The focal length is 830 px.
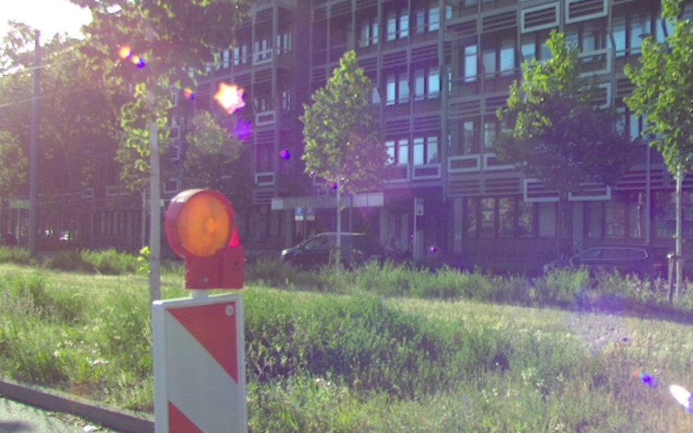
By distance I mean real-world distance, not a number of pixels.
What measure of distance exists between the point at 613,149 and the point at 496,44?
46.2 ft

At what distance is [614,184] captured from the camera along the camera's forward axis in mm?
30522

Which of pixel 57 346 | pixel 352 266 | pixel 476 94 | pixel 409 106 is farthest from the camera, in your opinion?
pixel 409 106

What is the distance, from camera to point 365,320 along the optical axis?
8807mm

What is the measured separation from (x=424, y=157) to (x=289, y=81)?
1160 centimetres

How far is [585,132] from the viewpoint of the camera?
98.8 ft

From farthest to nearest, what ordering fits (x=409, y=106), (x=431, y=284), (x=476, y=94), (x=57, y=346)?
(x=409, y=106) → (x=476, y=94) → (x=431, y=284) → (x=57, y=346)

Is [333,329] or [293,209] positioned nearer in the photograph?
[333,329]

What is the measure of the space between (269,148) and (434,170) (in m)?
13.6

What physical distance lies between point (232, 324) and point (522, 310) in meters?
7.17

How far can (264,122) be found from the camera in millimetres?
55972

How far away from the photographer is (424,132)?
164 feet

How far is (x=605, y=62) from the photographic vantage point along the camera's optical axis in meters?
38.0

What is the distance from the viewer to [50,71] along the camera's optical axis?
61774 mm

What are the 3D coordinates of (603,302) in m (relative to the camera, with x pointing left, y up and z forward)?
(-4.84, -1.56, 15.47)

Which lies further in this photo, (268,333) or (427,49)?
(427,49)

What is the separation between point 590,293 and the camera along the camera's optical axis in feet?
57.9

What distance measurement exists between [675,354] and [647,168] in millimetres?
27734

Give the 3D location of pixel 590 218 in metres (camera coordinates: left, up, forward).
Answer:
(-11.55, -0.08, 38.89)

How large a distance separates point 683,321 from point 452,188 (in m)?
32.5

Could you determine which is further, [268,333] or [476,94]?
[476,94]

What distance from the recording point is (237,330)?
868cm

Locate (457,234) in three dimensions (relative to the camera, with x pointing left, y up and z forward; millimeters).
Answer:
(-6007, -935, 44383)
